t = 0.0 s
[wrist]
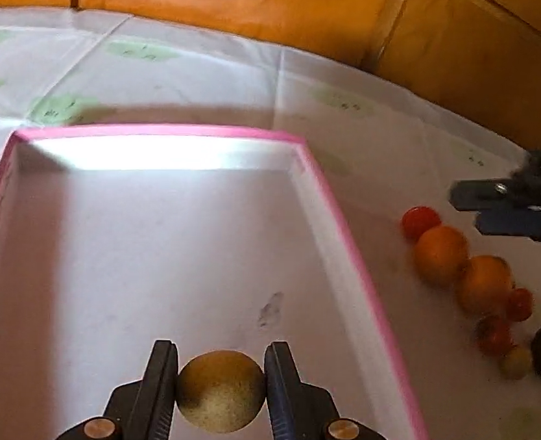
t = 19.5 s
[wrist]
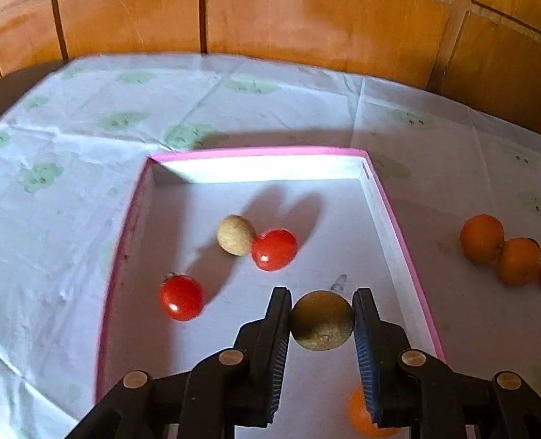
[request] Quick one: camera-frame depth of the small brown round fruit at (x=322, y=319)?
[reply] 10.9 centimeters
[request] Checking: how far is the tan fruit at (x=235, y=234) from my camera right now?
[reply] 20.6 centimeters
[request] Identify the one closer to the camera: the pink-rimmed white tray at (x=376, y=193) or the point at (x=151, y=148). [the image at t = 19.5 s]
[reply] the pink-rimmed white tray at (x=376, y=193)
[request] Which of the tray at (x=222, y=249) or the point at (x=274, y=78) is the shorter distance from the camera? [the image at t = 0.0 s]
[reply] the tray at (x=222, y=249)
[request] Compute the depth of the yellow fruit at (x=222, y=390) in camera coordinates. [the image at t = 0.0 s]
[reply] 9.9 centimeters
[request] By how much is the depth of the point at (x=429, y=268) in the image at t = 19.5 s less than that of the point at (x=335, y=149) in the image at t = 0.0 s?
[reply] 10.6 centimeters
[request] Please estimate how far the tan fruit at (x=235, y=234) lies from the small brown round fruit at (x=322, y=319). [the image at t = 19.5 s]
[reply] 10.9 centimeters
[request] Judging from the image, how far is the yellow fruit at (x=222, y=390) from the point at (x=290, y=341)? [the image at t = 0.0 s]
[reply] 9.8 centimeters
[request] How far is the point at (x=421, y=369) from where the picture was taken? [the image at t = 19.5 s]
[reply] 6.7 centimeters
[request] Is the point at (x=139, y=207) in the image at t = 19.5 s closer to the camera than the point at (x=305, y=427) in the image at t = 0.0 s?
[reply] no
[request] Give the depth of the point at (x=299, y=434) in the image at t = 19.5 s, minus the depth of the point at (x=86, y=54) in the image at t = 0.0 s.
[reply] -17.7 centimeters
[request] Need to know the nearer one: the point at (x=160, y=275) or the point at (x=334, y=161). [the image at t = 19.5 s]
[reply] the point at (x=160, y=275)
